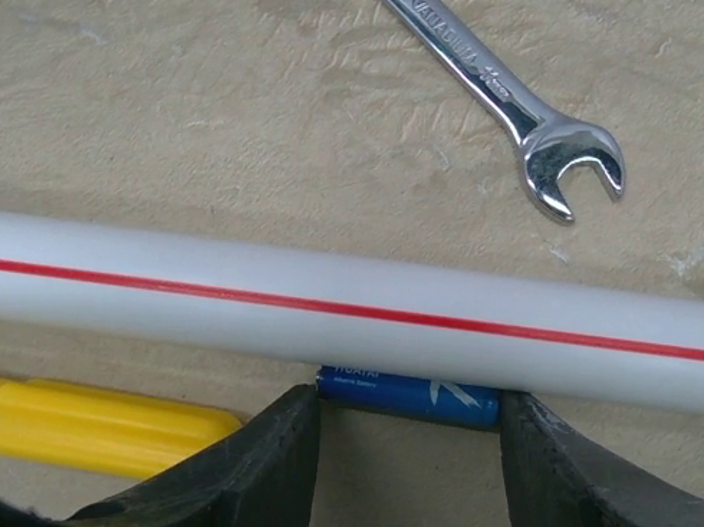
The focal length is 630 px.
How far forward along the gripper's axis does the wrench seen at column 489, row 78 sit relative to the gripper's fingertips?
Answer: About 6.2 centimeters
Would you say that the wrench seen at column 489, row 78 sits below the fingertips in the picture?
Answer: No
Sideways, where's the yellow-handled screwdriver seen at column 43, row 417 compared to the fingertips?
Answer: Left 8.3 centimeters
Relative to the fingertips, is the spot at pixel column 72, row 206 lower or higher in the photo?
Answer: Higher
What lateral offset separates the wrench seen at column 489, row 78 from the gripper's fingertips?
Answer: Right 2.0 centimeters
